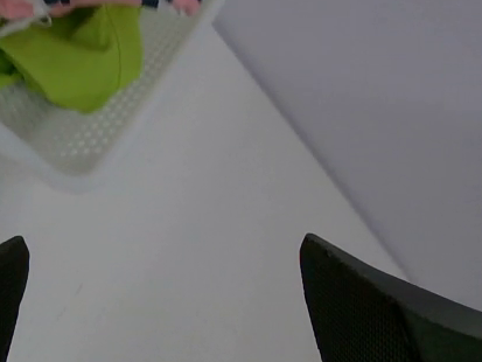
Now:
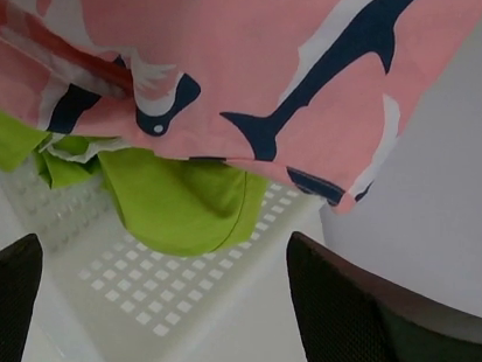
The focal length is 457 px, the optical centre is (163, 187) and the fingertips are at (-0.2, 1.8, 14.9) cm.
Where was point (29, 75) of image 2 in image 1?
out of view
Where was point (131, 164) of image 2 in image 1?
[24, 40]
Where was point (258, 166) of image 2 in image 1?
out of view
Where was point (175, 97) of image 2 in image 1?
out of view
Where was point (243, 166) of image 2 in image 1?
out of view
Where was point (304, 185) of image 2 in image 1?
out of view
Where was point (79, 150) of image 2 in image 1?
out of view
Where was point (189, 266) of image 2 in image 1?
[112, 110]
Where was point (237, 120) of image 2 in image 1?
out of view
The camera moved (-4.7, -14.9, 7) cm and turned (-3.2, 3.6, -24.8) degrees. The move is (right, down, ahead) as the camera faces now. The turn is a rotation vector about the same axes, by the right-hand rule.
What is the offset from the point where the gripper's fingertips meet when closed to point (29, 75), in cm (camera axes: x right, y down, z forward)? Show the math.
Same point in image 1: out of view, so can't triangulate
Estimated depth: about 18.0 cm
Right of the camera = (x - centre x) * depth / focal length = (29 - 163) * 18.0 / 457 = -5.3 cm
Down from the camera = (y - centre y) * depth / focal length = (75 - 187) * 18.0 / 457 = -4.4 cm
From the fingertips = (right, down, depth) - fingertips = (-5.3, -4.4, 18.0) - (-0.2, 1.8, 14.9) = (-5.1, -6.2, 3.1) cm
Is that point where the fingertips would close? no
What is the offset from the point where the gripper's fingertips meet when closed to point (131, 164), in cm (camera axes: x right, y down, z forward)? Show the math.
Same point in image 1: (24, 40)
Lens distortion: small
Without the rotation = (24, 40) rotated by (3.2, -3.6, 24.8) degrees = (73, -44)
Parallax in y = -44 - 164 = -208 px
Pixels from centre = -44 - 187 = -231 px
Depth = (focal length * move down - pixels from centre * move ahead) / parallax = (457 * (-14.9) - (-231) * 7) / (-208) = (-6809.3 - (-1617)) / (-208) = -5192.3 / (-208) = 25.0 cm
Right of the camera = (x - centre x) * depth / focal length = (131 - 163) * 25.0 / 457 = -1.8 cm
Down from the camera = (y - centre y) * depth / focal length = (164 - 187) * 25.0 / 457 = -1.3 cm
From the fingertips = (right, down, depth) - fingertips = (-1.8, -1.3, 25.0) - (-0.2, 1.8, 14.9) = (-1.6, -3.1, 10.1) cm
Is that point where the fingertips would close? no
